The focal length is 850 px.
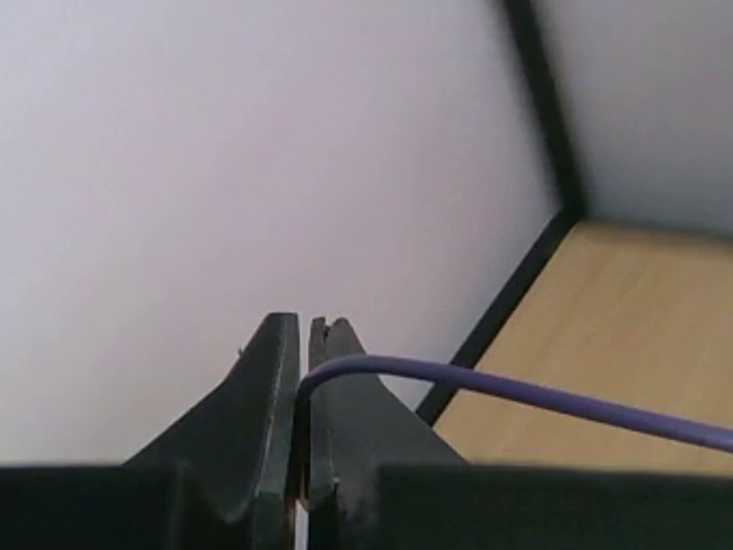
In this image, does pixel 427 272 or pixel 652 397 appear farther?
pixel 427 272

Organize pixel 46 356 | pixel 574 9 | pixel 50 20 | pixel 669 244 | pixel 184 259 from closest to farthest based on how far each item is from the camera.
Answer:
pixel 50 20 < pixel 46 356 < pixel 184 259 < pixel 574 9 < pixel 669 244

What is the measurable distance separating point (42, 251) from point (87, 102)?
0.288 feet

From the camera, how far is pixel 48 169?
1.493 feet

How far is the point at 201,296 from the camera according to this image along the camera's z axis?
553mm

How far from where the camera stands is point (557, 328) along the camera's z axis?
2.449 feet

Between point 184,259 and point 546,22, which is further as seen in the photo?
point 546,22

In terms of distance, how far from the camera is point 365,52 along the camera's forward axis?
2.108 feet

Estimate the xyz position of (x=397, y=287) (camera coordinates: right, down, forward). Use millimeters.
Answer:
(25, 10, 715)

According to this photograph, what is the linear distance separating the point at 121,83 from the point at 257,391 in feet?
1.38

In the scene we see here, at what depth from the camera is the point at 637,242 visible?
0.80m

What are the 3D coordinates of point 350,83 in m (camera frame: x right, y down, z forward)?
(-0.013, -0.144, 0.634)

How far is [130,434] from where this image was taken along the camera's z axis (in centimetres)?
52.3

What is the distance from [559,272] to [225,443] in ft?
2.43

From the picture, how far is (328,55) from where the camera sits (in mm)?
613

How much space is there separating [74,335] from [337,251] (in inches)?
9.01

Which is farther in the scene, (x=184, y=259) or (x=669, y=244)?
(x=669, y=244)

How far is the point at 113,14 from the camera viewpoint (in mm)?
471

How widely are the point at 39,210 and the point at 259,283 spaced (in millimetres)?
178

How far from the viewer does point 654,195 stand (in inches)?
32.08

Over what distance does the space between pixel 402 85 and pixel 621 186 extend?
0.27m

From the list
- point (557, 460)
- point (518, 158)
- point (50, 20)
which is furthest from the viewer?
point (518, 158)

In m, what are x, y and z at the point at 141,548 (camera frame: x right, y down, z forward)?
(-0.009, 0.011, 0.033)
